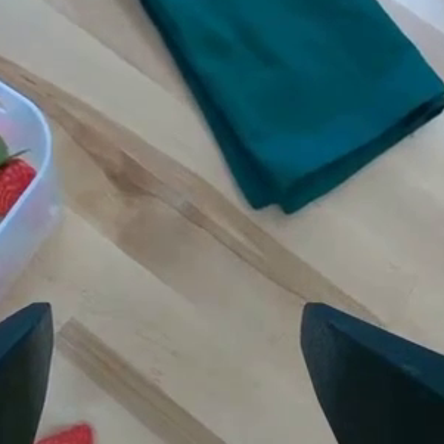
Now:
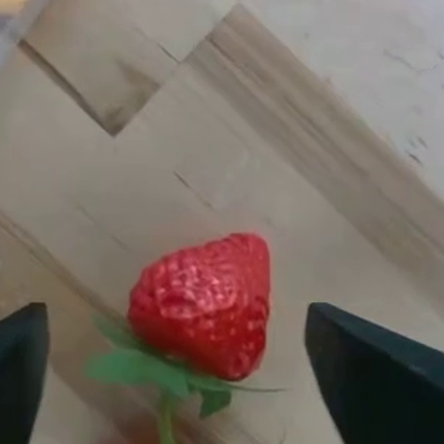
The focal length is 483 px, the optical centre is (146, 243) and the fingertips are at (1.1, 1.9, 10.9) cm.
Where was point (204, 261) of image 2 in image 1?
[54, 442]
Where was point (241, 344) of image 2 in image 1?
out of view
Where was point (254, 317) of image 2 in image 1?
out of view
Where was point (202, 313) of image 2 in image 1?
out of view
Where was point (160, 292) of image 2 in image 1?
out of view
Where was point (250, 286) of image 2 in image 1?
out of view
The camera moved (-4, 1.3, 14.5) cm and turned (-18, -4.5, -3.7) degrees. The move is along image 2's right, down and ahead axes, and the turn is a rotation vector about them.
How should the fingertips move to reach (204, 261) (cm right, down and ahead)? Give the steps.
In image 1: (54, 442)
Lens distortion: small
Without the rotation = (54, 442) rotated by (18, 4.5, 3.7) degrees = (91, 274)
Shift in x = 91 - 204 = -113 px
Pixels from centre = 91 - 146 = -55 px
Depth = (focal length * move right - pixels from centre * move ahead) / shift = (483 * (-4) - (-55) * 14.5) / (-113) = (-1932 - (-797.5)) / (-113) = -1134.5 / (-113) = 10.0 cm
Right of the camera = (x - centre x) * depth / focal length = (204 - 146) * 10.0 / 483 = 1.2 cm
Down from the camera = (y - centre y) * depth / focal length = (261 - 243) * 10.0 / 483 = 0.4 cm
Offset = (right, down, depth) - fingertips = (1.2, 0.4, 10.0) - (1.1, 1.9, 10.9) = (0.1, -1.5, -0.9) cm
Would closing now pinch that exact spot? maybe
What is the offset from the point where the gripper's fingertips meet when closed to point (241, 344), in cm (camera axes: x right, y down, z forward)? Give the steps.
In image 1: out of view, so can't triangulate
Depth by eye: about 9.8 cm
Right of the camera = (x - centre x) * depth / focal length = (241 - 146) * 9.8 / 483 = 1.9 cm
Down from the camera = (y - centre y) * depth / focal length = (344 - 243) * 9.8 / 483 = 2.0 cm
Offset = (right, down, depth) - fingertips = (1.9, 2.0, 9.8) - (1.1, 1.9, 10.9) = (0.8, 0.1, -1.1) cm
Would closing now pinch that exact spot? yes
